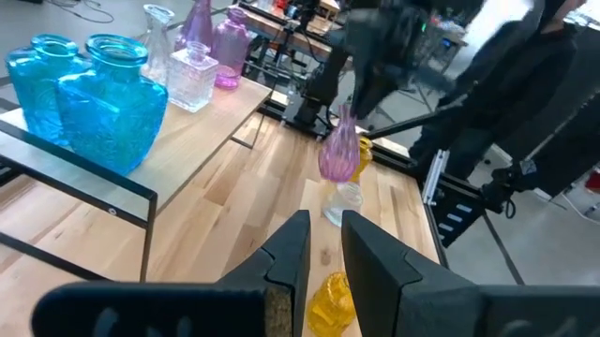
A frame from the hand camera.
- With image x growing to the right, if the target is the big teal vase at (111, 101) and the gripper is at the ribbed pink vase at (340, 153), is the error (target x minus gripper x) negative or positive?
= negative
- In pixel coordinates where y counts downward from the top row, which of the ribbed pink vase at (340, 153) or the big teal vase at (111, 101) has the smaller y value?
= the big teal vase
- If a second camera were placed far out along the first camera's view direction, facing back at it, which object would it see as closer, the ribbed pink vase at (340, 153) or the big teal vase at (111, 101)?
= the ribbed pink vase
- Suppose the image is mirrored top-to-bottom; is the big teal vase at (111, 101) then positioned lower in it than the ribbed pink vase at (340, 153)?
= yes
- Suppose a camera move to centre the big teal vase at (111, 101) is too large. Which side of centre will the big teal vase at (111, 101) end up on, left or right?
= right
